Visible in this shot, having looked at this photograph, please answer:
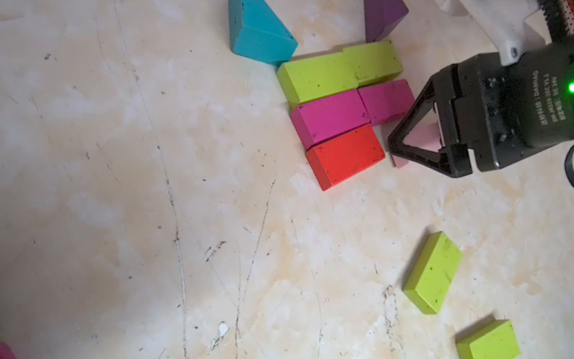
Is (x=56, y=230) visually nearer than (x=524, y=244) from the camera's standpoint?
Yes

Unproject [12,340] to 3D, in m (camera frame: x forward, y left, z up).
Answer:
(0.172, 0.126, -0.071)

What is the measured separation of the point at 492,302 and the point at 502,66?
20.1 cm

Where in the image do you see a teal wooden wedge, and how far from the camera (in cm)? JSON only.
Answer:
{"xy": [258, 22], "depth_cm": 24.8}

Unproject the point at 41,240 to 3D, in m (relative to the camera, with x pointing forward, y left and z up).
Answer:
(0.190, 0.121, -0.030)

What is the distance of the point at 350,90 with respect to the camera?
285mm

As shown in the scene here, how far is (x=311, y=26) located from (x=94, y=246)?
22.6cm

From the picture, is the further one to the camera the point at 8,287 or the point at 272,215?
the point at 272,215

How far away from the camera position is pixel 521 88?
19.8 centimetres

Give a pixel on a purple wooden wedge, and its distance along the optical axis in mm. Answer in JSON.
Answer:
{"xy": [384, 7], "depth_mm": 313}

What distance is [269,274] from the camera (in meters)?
0.227

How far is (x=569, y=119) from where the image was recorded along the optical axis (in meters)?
0.176

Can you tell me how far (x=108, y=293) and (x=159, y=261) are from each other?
0.093ft

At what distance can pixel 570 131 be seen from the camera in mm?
179

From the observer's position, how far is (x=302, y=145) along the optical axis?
267 mm

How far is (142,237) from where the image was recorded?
0.207 metres

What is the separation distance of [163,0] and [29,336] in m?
0.203

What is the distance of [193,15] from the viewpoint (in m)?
0.266

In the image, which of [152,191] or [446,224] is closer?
[152,191]
